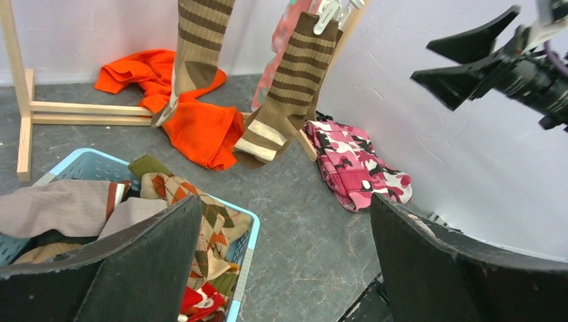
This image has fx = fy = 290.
In this photo, of the spot at pixel x=40, y=22 and the spot at pixel x=536, y=223, the more distant one is the spot at pixel x=536, y=223.
Looking at the spot at pixel x=270, y=256 and the spot at pixel x=147, y=88, the camera sits closer to the spot at pixel x=270, y=256.
The spot at pixel x=218, y=155 has a depth from the camera of 64.0 cm.
The depth of the spot at pixel x=195, y=119 is 64.1 cm.
Along the camera's viewing axis, the spot at pixel x=101, y=265 is 6.8 cm out.
Going straight from the spot at pixel x=40, y=22 to the spot at pixel x=147, y=88 covers 20.8 cm.
